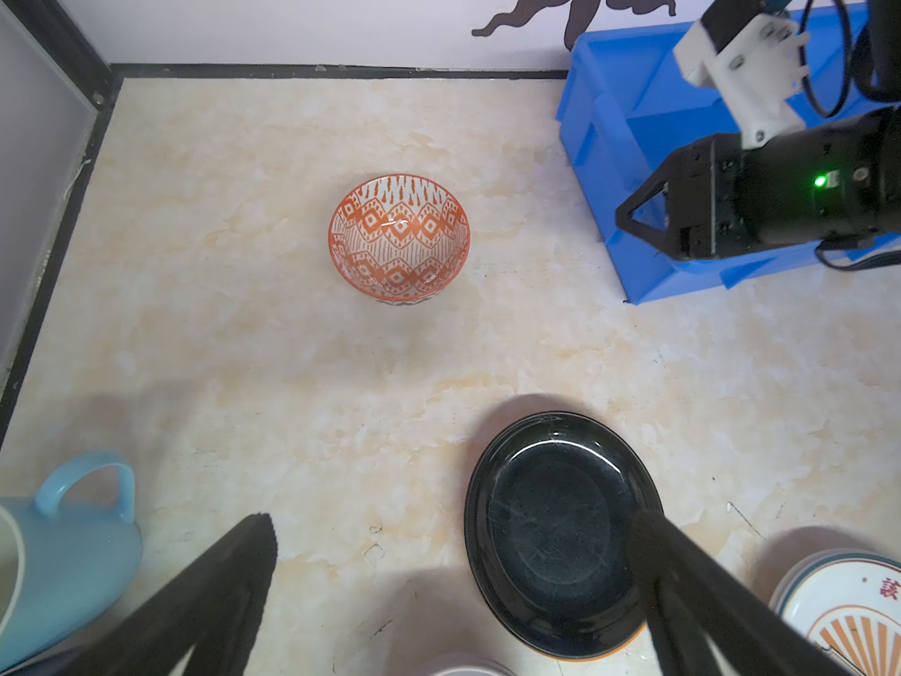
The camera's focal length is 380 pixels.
[request] In the hand cam, gripper up or down to aim squarely at the blue mug at pixel (19, 573)?
A. up
B. down
[reply] B. down
[request] Which way to the orange-patterned bowl at pixel (398, 237) from the tool tip, left or right?
A. left
B. right
[reply] A. left
[request] How far does the blue mug at pixel (19, 573) sit to either side of the jaws?
A. right: 20.4 cm
B. left: 20.4 cm
[reply] B. left: 20.4 cm
[request] How much reach is still needed along the approach axis to get level with the blue mug at pixel (19, 573)?
A. 5.3 cm
B. 10.6 cm
C. 21.3 cm
[reply] A. 5.3 cm
[request] Please find the distance between the black plate at pixel (552, 526) and the gripper's fingertips.
A. 23.3 cm
B. 11.7 cm
[reply] A. 23.3 cm
[request] How far forward of the tool tip is the orange-patterned bowl at pixel (398, 237), along the tool axis?
A. 18.5 cm
B. 30.1 cm
C. 79.6 cm
D. 49.0 cm
[reply] B. 30.1 cm
